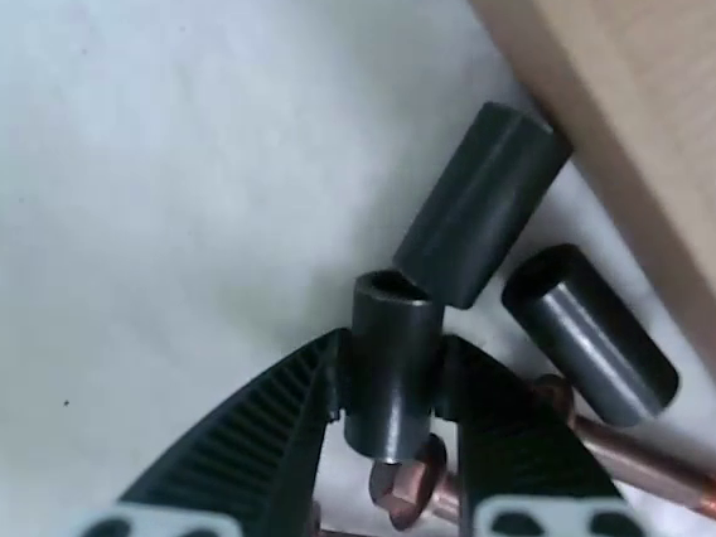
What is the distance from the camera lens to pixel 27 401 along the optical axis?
12.9 centimetres

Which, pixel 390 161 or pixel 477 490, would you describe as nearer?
pixel 477 490

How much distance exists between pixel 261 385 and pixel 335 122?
53 millimetres

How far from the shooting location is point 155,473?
0.090 m

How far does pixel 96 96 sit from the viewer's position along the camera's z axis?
0.112 m

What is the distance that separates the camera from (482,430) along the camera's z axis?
9.1 centimetres

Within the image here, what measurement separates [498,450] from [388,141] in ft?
0.203

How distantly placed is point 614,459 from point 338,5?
0.109 metres

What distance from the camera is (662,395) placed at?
10.8 cm

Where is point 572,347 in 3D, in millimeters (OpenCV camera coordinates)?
(41, 15, 107)

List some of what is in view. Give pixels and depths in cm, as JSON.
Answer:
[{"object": "upright black sleeve", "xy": [396, 372], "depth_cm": 10.9}]

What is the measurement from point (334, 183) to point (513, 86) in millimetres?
40

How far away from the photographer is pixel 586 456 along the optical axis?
8.5 cm

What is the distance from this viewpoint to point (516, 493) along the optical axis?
0.258 ft

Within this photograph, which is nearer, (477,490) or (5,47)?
(477,490)

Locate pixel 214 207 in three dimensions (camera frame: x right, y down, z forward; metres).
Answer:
(-0.029, -0.012, 0.116)

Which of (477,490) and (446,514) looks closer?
(477,490)

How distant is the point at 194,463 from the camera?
9.1 cm
